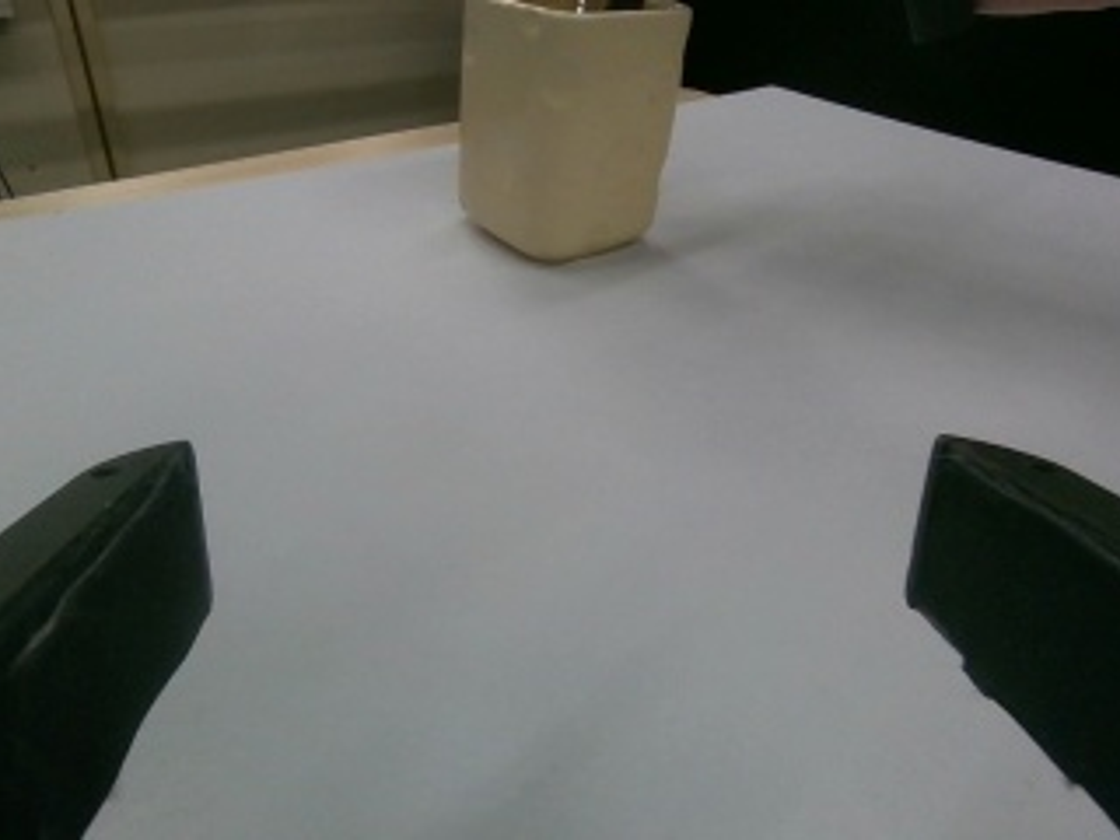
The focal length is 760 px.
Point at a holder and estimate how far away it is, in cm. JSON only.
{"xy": [575, 120], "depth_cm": 31.6}
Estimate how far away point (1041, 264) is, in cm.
39.5
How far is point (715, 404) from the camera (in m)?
0.280
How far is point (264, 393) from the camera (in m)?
0.272
